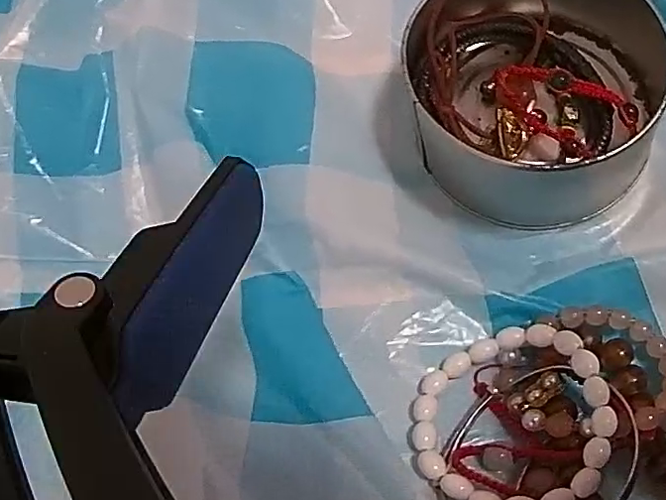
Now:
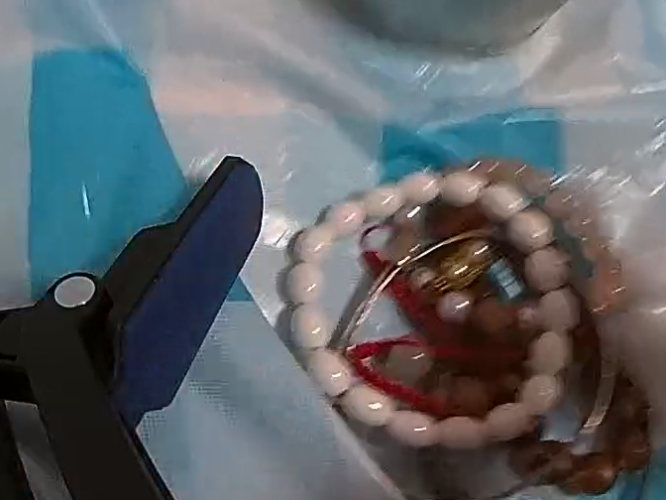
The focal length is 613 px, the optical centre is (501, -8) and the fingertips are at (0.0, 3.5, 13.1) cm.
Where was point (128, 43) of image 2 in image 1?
[293, 266]
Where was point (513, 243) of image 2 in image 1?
[576, 372]
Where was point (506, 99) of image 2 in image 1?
[598, 255]
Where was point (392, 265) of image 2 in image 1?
[489, 393]
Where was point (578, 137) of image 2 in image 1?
[659, 277]
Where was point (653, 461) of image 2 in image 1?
out of view
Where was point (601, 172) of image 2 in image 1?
out of view
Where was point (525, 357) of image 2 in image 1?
[582, 455]
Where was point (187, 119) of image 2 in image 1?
[343, 310]
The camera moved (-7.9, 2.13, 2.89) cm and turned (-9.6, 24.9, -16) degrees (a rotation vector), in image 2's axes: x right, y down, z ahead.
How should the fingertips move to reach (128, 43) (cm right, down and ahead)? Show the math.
Same point in image 1: (293, 266)
Lens distortion: noticeable, but triangulation still works here
With the camera's turn undone = (293, 266) rotated by (9.6, -24.9, 16) degrees = (-135, 91)
Shift in x = -135 − 128 = -263 px
Pixels from centre = -135 − 501 = -636 px
Depth = (focal length × move right − pixels from centre × move ahead) / shift = (613 × (-7.9) − (-636) × 2.89) / (-263) = (-4842.7 − (-1838.04)) / (-263) = -3004.66 / (-263) = 11.4 cm
Right of the camera ≈ -8.1 cm
Down from the camera ≈ 1.1 cm
Offset = (right, down, depth) − fingertips = (-8.1, 1.1, 11.4) − (0.0, 3.5, 13.1) = (-8.1, -2.4, -1.7) cm
Between the fingers? no
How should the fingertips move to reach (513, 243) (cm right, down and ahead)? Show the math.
Same point in image 1: (576, 372)
Lens distortion: noticeable, but triangulation still works here
With the camera's turn undone = (576, 372) rotated by (9.6, -24.9, 16) degrees = (215, 233)
Shift in x = 215 − 513 = -298 px
Pixels from centre = 215 − 501 = -286 px
Depth = (focal length × move right − pixels from centre × move ahead) / shift = (613 × (-7.9) − (-286) × 2.89) / (-298) = (-4842.7 − (-826.54)) / (-298) = -4016.16 / (-298) = 13.5 cm
Right of the camera ≈ 0.3 cm
Down from the camera ≈ 5.9 cm
Offset = (right, down, depth) − fingertips = (0.3, 5.9, 13.5) − (0.0, 3.5, 13.1) = (0.3, 2.4, 0.4) cm
Between the fingers? no
